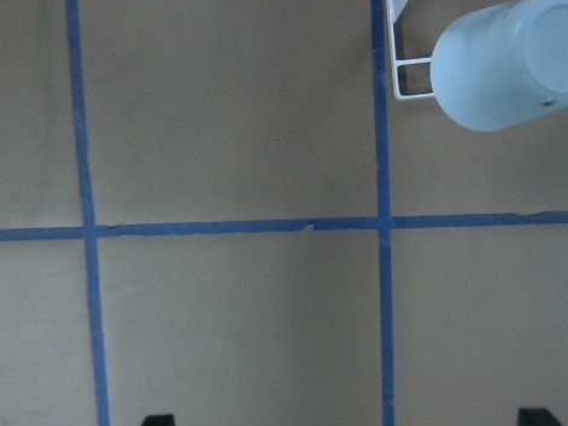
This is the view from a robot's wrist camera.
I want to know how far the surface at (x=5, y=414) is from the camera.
48.0cm, roughly.
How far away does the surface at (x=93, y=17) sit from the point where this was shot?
It's about 44.6cm away.
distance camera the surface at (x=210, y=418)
About 47.2cm from the camera.
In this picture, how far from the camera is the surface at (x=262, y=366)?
Roughly 46.5cm from the viewpoint.
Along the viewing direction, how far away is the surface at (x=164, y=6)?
44.2cm, roughly.
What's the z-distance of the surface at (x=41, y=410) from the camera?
47.8cm from the camera.
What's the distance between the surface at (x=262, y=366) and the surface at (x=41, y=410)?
Estimated: 19.2cm.
